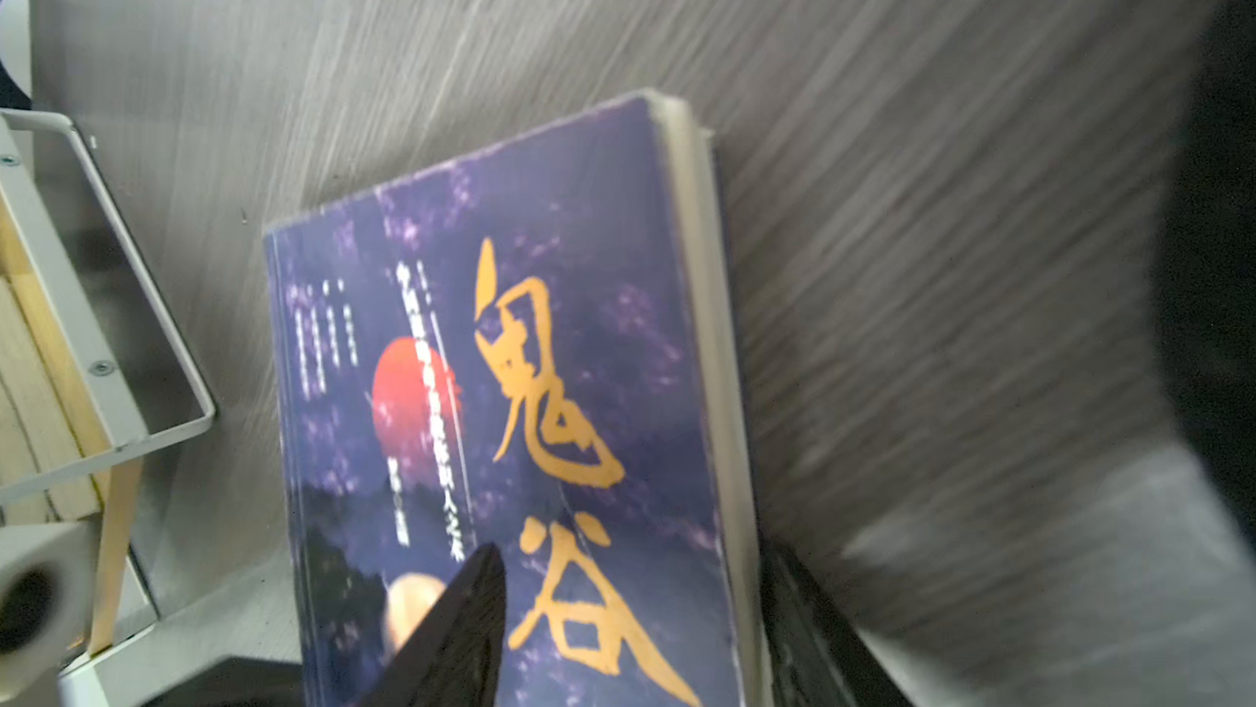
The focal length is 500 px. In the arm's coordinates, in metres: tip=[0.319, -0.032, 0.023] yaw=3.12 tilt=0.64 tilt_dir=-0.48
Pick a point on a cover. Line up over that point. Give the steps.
Cover: pixel (573, 377)
Spot straight below the gripper: (645, 569)
Error right in the image ≈ -0.010 m
Error up in the image ≈ 0.037 m
Image right, in the arm's axes = (cos(yaw), sin(yaw)) = (cos(3.12), sin(3.12)) = (-1.000, 0.022)
Image up, in the arm's axes = (-sin(yaw), cos(yaw)) = (-0.022, -1.000)
Move = error right × image right + error up × image up = -0.010 × (-1.000, 0.022) + 0.037 × (-0.022, -1.000) = (0.009, -0.037) m
New position = tip + move = (0.319, -0.032) + (0.009, -0.037) = (0.328, -0.069) m
Length of the move = √(0.009² + (-0.037)²) = 0.038 m
Lined up already (within 0.02 m)? 0.038 ≥ 0.02, so no
